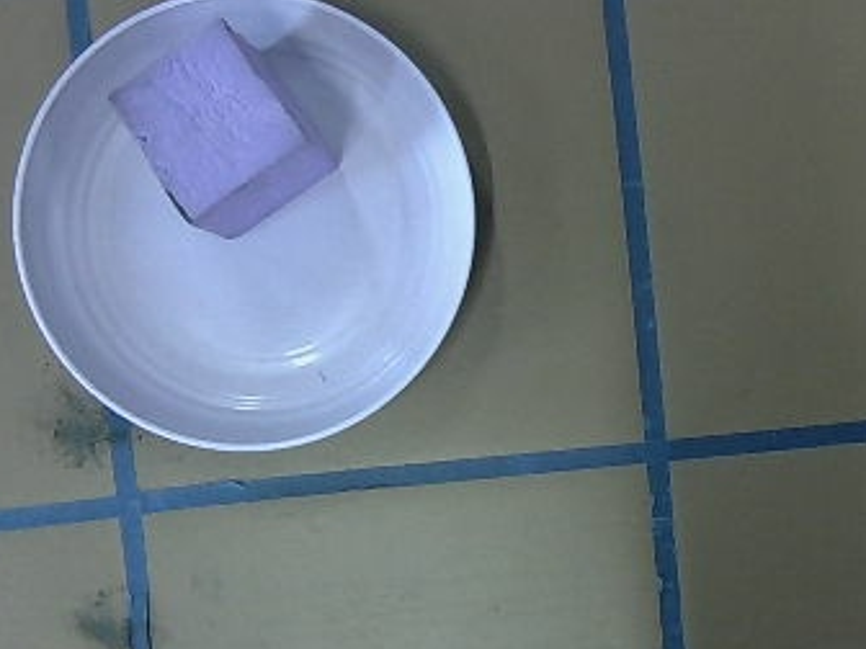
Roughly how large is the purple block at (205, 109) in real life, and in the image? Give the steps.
Physical size ~ 7.5 cm
Endpoints: (168, 56), (275, 208)
Size in the image = sqrt((275 - 168)**2 + (208 - 56)**2) = 186 px
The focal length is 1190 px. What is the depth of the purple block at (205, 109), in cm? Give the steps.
Depth = focal length * physical size / size in the image = 1190 * 7.5 / 186 = 48.0 cm
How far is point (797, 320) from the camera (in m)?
0.545
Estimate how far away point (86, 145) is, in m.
0.526
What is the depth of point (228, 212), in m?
0.494
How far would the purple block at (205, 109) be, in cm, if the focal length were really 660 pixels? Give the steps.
Depth = focal length * physical size / size in the image = 660 * 7.5 / 186 = 26.6 cm
